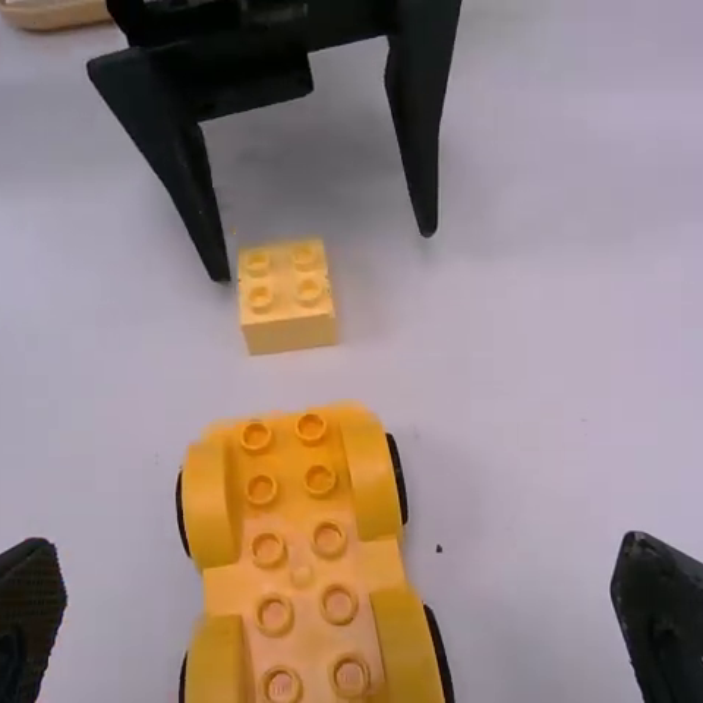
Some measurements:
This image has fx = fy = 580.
> If the arm on the image's left takes whichever of the two is further left, which does it take, the wheel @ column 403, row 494 or the yellow block @ column 286, row 293?
The yellow block
> If the wheel were knocked directly away from the yellow block @ column 286, row 293, would it slide toward the left or right edge of the picture?
Right
> Trimming the image from the bottom edge upward, which of the yellow block @ column 286, row 293 or the wheel stays visible longer?
The yellow block
